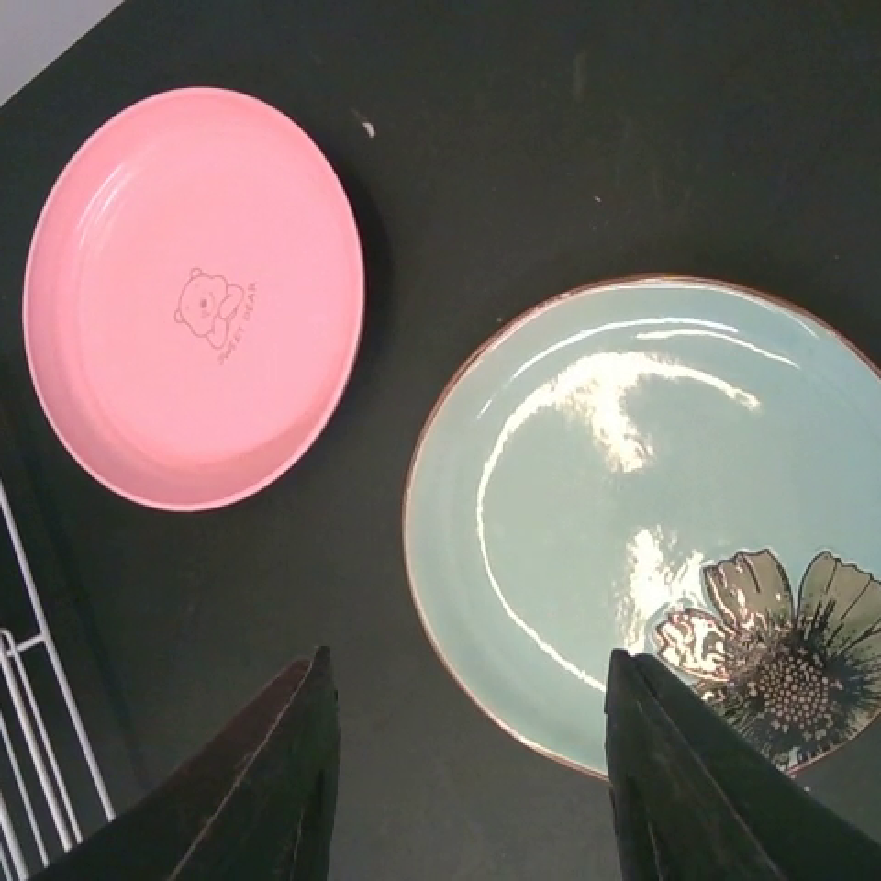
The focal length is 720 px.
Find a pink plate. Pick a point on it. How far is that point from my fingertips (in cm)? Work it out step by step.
Where the fingertips would meet: at (472, 692), depth ≈ 9.6 cm
Pink plate: at (195, 298), depth ≈ 36.4 cm
Forward = object depth - fingertip depth = 36.4 - 9.6 = 26.8 cm
Right of the fingertips ≈ -13.3 cm
Down from the fingertips ≈ -10.7 cm
Total distance = sqrt(forward^2 + right^2 + down^2) = sqrt(26.8^2 + (-13.3)^2 + (-10.7)^2) = 31.8 cm
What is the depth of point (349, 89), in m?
0.337
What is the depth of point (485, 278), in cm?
31.6
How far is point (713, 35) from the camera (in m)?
0.282
